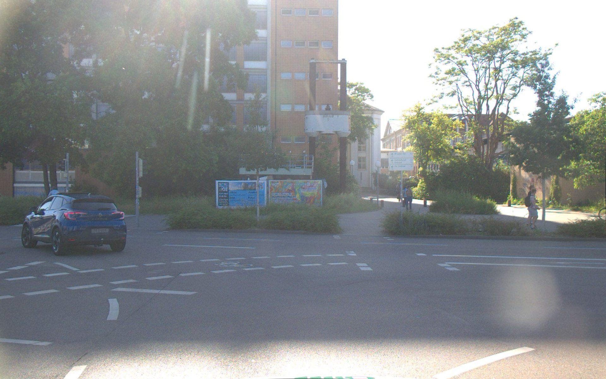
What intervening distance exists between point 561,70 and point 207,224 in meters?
15.8

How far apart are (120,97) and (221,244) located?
1911 cm

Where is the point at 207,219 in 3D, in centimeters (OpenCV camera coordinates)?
(-452, 141, 2298)

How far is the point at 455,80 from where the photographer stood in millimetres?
53248

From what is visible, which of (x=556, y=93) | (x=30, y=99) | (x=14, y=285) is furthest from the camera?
(x=30, y=99)

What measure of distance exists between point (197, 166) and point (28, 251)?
805 inches

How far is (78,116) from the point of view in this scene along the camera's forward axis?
31.8 meters

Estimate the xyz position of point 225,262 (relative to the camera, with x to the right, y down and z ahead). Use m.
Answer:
(-1.96, 1.72, 12.13)

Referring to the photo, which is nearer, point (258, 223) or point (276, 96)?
point (258, 223)

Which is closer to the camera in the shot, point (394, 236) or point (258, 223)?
point (394, 236)

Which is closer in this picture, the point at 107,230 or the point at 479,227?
the point at 107,230

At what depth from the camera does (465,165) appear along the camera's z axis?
2029 inches

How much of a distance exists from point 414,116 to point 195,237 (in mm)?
45412

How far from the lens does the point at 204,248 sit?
15261 mm

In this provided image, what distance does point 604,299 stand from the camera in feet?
25.6

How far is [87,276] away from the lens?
10139 mm

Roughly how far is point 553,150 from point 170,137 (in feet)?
76.5

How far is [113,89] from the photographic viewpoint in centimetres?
3181

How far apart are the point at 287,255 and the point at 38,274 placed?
19.2ft

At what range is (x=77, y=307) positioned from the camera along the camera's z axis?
716cm

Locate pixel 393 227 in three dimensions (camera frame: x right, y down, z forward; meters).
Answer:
(3.56, 1.64, 21.17)

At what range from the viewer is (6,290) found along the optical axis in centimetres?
843

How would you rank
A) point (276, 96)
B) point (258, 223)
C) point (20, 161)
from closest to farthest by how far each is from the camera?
point (258, 223), point (20, 161), point (276, 96)
